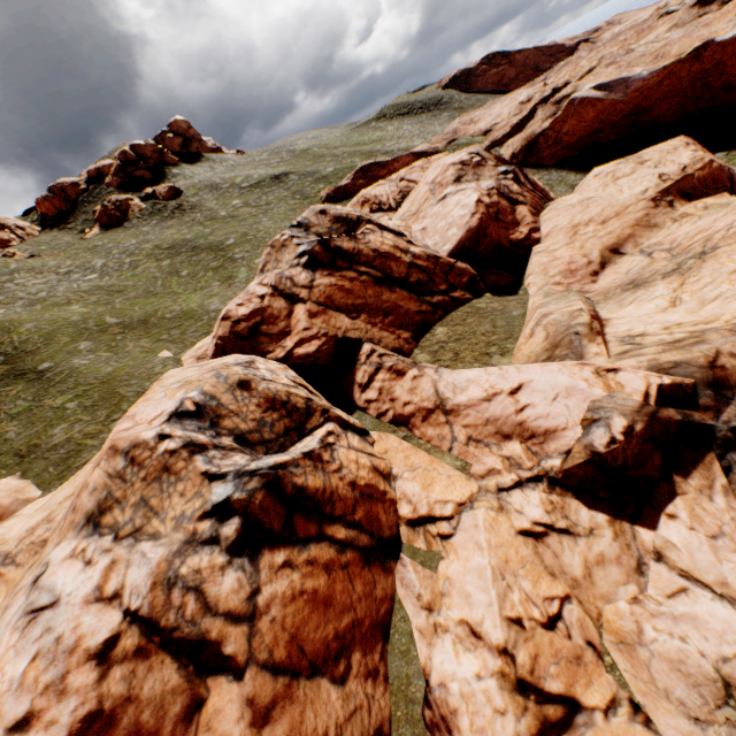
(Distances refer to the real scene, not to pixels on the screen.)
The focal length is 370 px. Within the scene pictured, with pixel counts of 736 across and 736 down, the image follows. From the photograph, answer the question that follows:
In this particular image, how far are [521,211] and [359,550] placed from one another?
25.6 m

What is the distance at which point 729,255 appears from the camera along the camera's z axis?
655 inches

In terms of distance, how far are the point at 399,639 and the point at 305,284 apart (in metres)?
16.9

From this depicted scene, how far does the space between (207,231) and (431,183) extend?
27440 millimetres

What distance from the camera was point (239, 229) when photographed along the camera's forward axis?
137 feet

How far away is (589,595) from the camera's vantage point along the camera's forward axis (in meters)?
10.8

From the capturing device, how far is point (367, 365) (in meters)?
19.2

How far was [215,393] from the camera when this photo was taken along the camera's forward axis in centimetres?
1312

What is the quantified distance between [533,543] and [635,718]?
4.21m

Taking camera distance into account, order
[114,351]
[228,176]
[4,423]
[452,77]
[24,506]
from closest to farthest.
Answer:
1. [24,506]
2. [4,423]
3. [114,351]
4. [228,176]
5. [452,77]

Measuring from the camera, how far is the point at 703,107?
37219 mm

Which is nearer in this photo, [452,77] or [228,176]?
[228,176]

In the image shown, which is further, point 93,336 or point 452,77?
point 452,77

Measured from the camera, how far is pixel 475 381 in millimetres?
17047

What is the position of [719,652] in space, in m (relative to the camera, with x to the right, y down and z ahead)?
(8.45, 6.85, 8.85)

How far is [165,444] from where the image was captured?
1107cm

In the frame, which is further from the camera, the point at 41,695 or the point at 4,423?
the point at 4,423

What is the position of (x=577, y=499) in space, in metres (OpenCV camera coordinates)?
(7.19, 4.51, 12.61)

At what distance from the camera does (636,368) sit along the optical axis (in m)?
14.1

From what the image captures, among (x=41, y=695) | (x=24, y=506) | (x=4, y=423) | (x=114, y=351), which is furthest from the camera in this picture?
(x=114, y=351)

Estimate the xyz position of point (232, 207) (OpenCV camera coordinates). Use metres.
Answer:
(-18.18, -21.58, 49.50)

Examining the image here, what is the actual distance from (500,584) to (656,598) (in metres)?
4.10

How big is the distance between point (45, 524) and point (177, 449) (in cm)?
697
